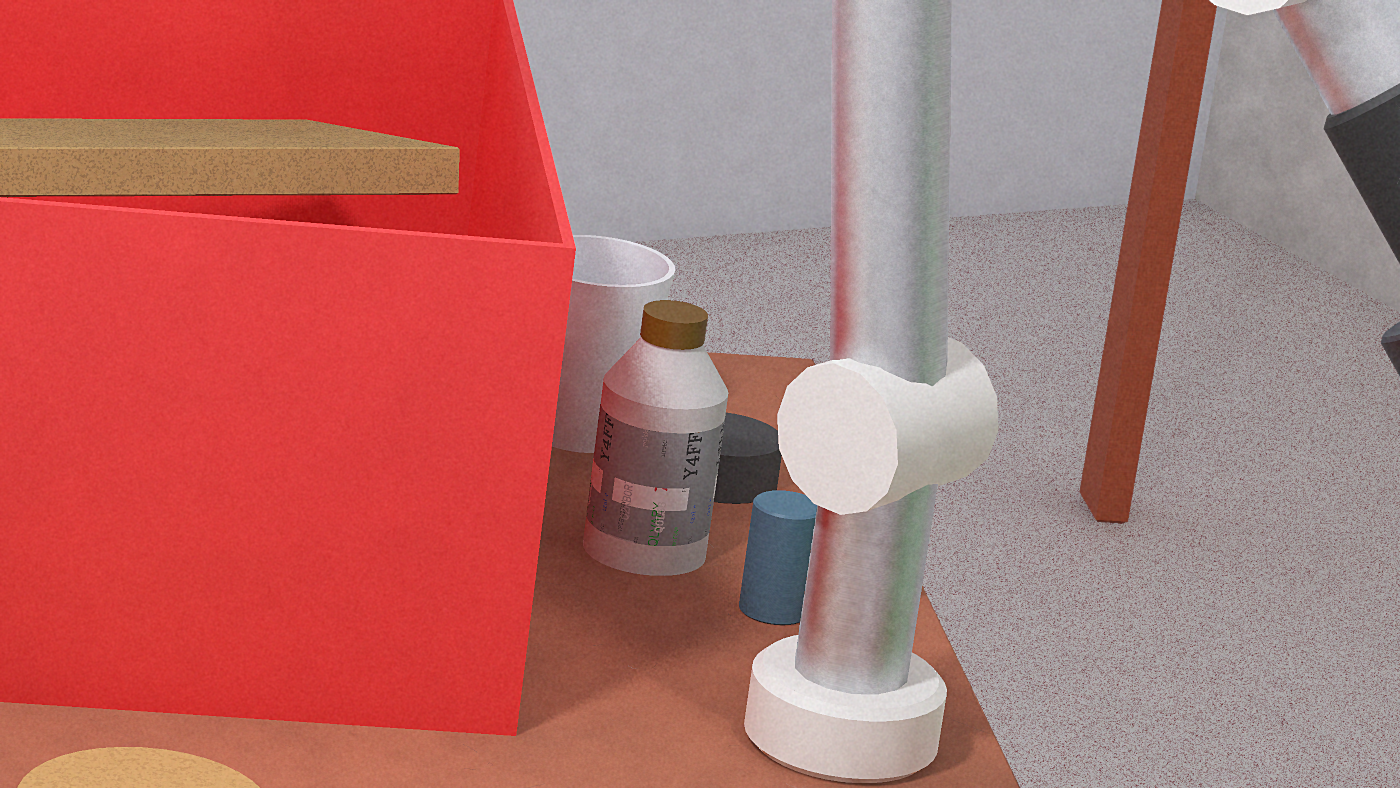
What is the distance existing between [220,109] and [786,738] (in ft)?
1.623

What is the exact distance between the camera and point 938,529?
14.570ft

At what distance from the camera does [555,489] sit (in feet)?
7.144

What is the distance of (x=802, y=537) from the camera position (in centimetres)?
204.4

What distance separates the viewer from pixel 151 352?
72.14 inches

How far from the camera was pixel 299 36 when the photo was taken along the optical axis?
220.1cm

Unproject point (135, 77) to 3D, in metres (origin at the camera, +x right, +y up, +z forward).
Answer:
(-0.275, 0.154, 2.199)

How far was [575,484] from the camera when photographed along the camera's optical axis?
2187 mm

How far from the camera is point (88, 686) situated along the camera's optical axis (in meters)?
1.883

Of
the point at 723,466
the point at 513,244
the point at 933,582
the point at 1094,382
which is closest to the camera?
the point at 513,244

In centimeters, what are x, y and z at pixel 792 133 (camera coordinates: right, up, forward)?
(10.6, 30.0, 519.9)

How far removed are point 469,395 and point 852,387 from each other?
157mm

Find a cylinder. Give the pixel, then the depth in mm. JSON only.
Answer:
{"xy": [777, 557], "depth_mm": 2045}

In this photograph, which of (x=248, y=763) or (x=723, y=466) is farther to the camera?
(x=723, y=466)

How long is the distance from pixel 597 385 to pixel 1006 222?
3200 mm

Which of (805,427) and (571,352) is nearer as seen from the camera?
(805,427)

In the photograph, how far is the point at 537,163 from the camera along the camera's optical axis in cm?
195.8

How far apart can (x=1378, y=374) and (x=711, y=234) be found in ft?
2.548
